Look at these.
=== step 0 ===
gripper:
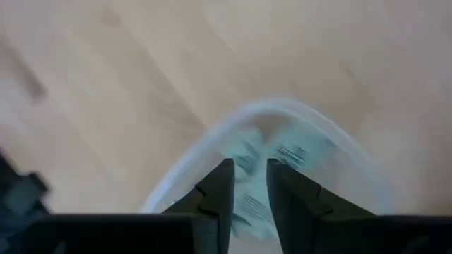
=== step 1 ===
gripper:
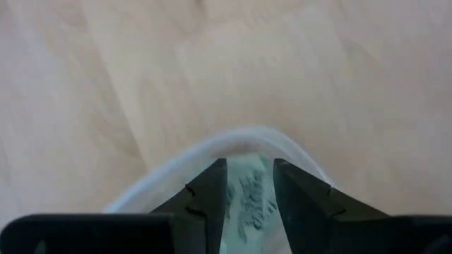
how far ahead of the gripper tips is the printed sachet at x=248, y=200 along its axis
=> I'd say 0.017 m.
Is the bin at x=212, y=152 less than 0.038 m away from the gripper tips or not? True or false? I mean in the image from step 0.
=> false
